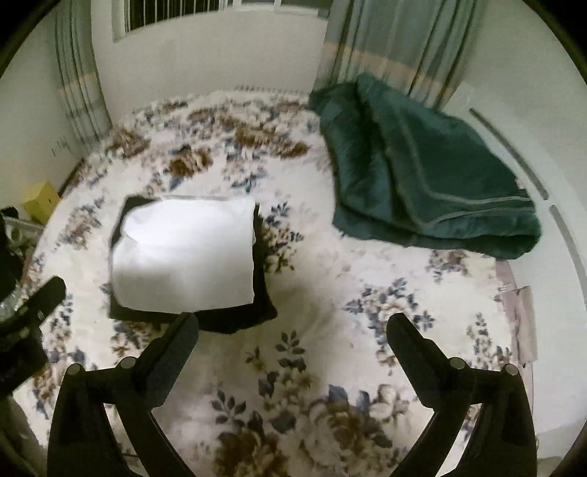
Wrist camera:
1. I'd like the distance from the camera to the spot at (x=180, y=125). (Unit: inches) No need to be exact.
~29 in
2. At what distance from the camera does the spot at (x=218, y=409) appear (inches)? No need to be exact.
~12 in
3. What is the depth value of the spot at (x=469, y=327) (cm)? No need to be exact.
~45 cm
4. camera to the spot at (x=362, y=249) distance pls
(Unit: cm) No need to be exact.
~53 cm
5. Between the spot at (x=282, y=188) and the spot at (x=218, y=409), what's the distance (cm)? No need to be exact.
~55 cm
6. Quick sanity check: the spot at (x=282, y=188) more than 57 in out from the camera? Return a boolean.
false
